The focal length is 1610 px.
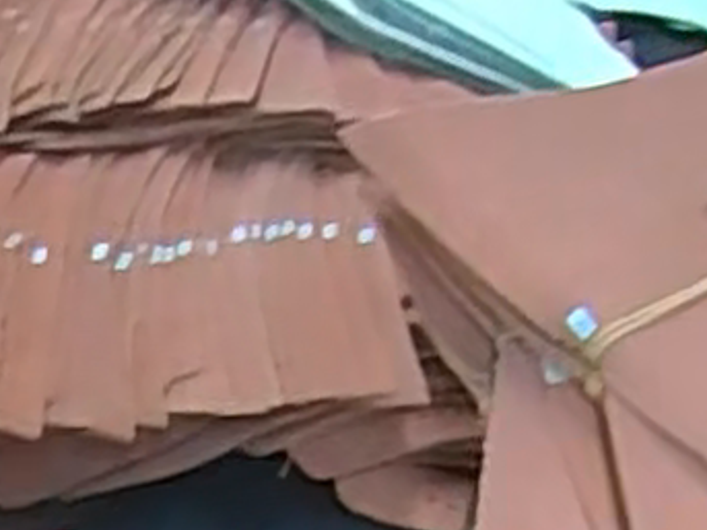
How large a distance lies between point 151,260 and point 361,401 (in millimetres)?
101

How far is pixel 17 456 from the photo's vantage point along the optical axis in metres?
0.594

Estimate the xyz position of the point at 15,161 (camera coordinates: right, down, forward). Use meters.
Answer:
(-0.137, -0.042, 0.664)

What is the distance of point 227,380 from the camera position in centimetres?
57.3

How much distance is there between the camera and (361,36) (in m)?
0.711

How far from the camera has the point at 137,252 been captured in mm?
617

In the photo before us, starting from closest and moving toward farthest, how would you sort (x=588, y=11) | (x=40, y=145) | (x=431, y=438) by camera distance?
(x=431, y=438)
(x=40, y=145)
(x=588, y=11)

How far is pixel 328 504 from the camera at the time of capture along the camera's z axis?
602mm

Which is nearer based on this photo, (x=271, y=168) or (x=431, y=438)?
(x=431, y=438)

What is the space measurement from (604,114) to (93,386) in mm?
232

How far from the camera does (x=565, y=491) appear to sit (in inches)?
15.15

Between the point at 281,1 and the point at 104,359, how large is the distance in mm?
223

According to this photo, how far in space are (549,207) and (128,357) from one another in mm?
223

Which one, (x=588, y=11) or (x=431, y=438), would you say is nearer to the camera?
(x=431, y=438)

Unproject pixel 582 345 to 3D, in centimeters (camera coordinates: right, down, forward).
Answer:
(5.6, 2.0, 39.3)

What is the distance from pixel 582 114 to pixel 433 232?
0.171 feet

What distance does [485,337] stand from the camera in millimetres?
426

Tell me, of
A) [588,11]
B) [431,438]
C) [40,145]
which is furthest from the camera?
[588,11]

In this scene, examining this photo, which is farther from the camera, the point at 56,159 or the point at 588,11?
the point at 588,11

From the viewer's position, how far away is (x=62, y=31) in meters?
0.730

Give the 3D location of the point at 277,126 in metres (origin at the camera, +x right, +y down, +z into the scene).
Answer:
(-0.032, -0.058, 0.681)

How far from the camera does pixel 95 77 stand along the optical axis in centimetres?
67.7

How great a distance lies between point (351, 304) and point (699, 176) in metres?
0.201
